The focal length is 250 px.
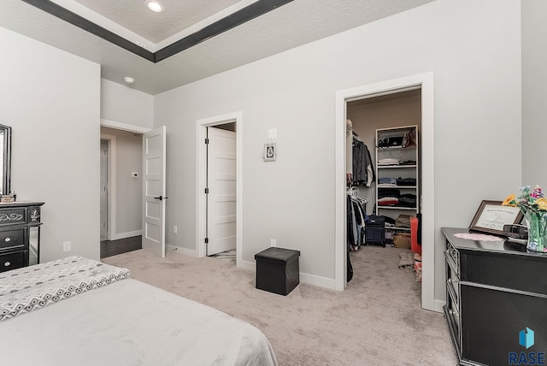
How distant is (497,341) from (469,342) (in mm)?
137

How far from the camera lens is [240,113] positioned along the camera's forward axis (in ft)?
10.9

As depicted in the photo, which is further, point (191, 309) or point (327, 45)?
point (327, 45)

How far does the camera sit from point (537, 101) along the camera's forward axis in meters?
1.71

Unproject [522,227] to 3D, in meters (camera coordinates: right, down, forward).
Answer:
(1.64, 0.29, 1.63)

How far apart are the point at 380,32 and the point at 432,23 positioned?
42cm

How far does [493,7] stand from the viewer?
1.97 meters

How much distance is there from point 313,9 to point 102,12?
2.16 m

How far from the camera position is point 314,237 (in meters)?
2.77

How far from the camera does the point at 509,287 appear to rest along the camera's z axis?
139 cm

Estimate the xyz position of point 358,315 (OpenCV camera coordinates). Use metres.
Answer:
(0.72, 1.12, 2.10)

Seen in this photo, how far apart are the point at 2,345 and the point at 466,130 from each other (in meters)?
2.96

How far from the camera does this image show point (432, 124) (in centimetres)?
216

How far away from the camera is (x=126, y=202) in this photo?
5.33m

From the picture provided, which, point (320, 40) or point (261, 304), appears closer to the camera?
point (261, 304)

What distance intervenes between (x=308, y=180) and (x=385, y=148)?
8.72 feet

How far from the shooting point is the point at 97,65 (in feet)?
10.6

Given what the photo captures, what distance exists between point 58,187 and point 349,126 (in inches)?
165

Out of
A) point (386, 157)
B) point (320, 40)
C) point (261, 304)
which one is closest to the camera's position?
point (261, 304)

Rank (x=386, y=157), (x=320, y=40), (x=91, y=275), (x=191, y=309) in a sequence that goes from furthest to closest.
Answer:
(x=386, y=157) → (x=320, y=40) → (x=91, y=275) → (x=191, y=309)

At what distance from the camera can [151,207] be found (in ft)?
13.4

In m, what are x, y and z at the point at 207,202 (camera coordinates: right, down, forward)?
(-1.03, 0.30, 3.85)

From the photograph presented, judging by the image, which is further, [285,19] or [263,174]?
[263,174]
